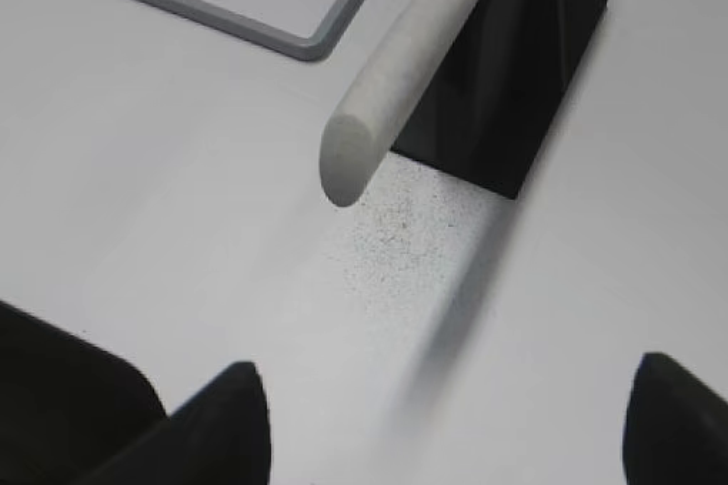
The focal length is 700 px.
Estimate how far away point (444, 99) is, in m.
0.326
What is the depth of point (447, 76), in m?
0.311
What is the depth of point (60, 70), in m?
0.400
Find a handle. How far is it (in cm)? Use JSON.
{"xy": [373, 113], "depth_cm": 21.7}
